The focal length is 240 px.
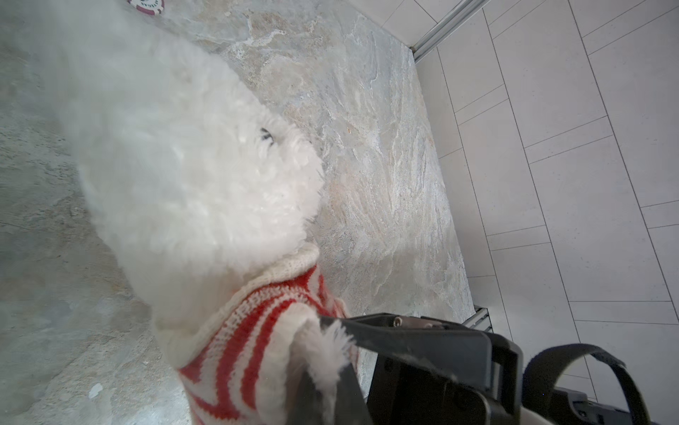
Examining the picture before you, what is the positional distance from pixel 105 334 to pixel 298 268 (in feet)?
0.66

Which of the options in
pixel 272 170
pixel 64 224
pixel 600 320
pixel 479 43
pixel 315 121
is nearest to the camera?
pixel 272 170

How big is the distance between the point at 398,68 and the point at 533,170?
40.1 centimetres

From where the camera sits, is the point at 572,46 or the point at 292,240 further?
the point at 572,46

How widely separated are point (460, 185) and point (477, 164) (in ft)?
0.21

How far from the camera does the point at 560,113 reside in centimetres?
51.1

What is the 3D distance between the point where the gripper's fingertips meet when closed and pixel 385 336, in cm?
2.6

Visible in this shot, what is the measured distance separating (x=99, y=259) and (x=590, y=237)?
795 mm

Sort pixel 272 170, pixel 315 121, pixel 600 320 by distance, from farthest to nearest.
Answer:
1. pixel 600 320
2. pixel 315 121
3. pixel 272 170

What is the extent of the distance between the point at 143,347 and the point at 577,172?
0.78 m

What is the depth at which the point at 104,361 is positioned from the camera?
0.19 meters

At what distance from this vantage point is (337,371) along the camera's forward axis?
0.07m

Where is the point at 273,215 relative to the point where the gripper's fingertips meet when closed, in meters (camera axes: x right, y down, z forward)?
(-0.023, -0.055, 0.011)

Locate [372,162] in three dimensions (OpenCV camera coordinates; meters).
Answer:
(0.089, -0.118, 0.467)

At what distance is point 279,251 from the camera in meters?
0.11

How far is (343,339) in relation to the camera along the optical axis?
8.7cm

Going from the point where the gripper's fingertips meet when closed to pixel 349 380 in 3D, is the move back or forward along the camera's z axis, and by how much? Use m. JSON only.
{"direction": "back", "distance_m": 0.020}

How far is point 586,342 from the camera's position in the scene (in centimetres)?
50.3

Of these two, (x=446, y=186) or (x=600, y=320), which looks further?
(x=446, y=186)

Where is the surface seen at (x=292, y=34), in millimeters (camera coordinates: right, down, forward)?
(-60, -305, 403)

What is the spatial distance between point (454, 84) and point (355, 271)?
0.61 m

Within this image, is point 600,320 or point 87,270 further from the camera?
point 600,320

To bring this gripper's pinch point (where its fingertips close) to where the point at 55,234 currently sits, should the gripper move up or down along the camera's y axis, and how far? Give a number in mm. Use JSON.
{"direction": "up", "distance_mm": 45}

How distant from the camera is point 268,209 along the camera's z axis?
104 millimetres

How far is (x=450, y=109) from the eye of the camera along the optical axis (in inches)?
26.92

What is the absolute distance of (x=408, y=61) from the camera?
667 mm

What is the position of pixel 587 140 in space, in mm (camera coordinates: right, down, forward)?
(532, -165, 485)
